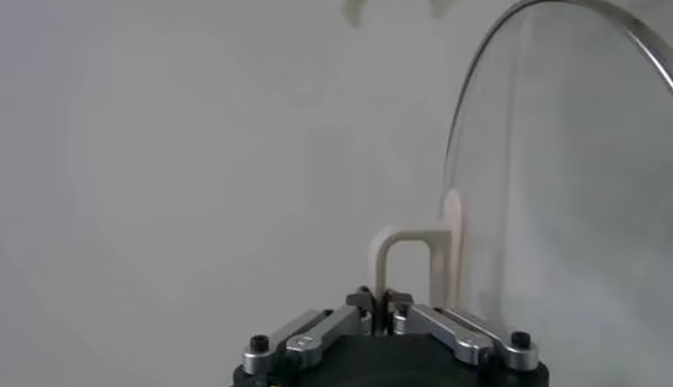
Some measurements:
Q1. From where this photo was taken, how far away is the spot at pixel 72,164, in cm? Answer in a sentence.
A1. The distance between the lens and the spot at pixel 72,164 is 59.0 cm.

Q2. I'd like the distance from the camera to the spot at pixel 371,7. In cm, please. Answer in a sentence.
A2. The camera sees the spot at pixel 371,7 at a depth of 51.0 cm.

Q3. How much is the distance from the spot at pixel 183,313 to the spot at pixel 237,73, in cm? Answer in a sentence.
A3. The vector from the spot at pixel 183,313 to the spot at pixel 237,73 has a length of 36.5 cm.

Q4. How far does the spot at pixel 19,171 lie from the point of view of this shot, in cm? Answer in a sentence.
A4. Measured from the camera, the spot at pixel 19,171 is 60.2 cm away.

